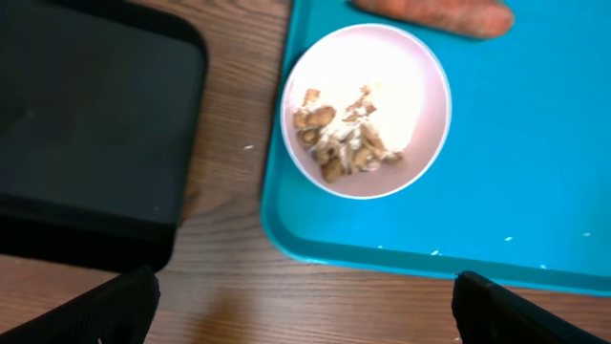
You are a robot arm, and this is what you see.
Of the spot at x=67, y=305 and the spot at x=61, y=102, nearest the camera position is the spot at x=67, y=305.
The spot at x=136, y=285 sits 8 centimeters from the camera.
The spot at x=449, y=329 has a depth from the camera of 32 centimeters.
